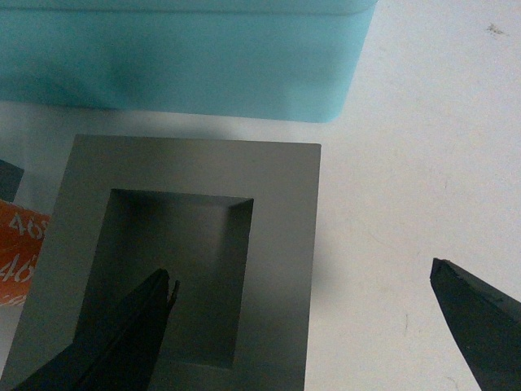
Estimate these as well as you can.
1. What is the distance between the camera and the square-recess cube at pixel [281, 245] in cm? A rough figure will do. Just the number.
10
